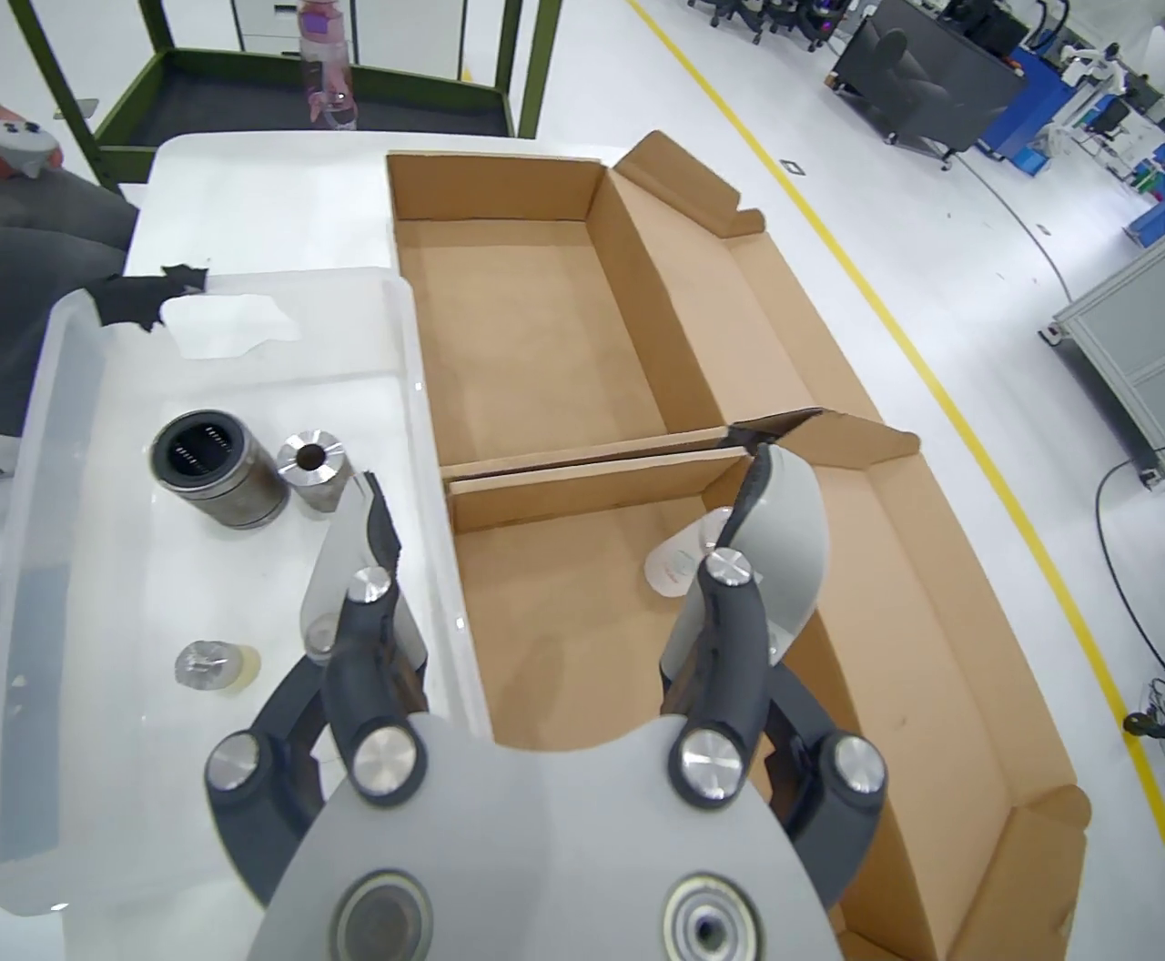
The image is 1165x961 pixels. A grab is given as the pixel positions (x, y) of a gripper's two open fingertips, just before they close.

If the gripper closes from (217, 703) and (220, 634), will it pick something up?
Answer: Yes

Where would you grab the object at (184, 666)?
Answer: [[204, 721], [242, 615]]

